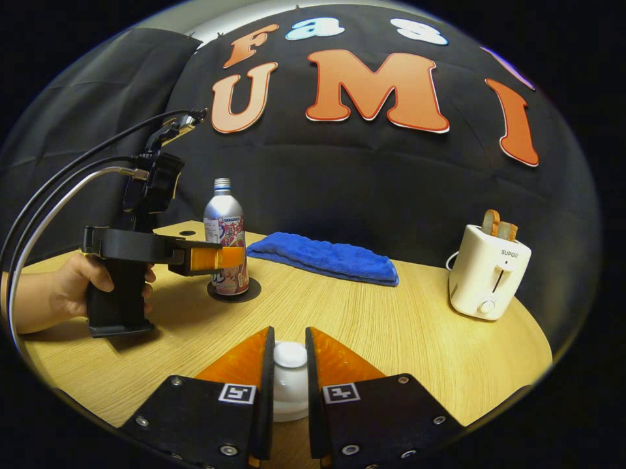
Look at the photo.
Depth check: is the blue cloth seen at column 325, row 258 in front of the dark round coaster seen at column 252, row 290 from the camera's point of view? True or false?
false
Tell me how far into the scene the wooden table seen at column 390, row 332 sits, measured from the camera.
Roughly 26.5 cm from the viewpoint.
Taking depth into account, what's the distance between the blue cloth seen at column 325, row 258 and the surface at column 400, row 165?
I get 32.1 cm.
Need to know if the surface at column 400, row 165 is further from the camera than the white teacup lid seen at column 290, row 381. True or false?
true
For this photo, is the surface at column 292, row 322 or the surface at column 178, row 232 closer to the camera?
the surface at column 292, row 322
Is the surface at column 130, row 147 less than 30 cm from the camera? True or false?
false
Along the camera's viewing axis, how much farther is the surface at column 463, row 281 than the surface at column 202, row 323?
6.9 cm more distance.
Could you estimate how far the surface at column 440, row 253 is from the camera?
It's 49.4 cm away.
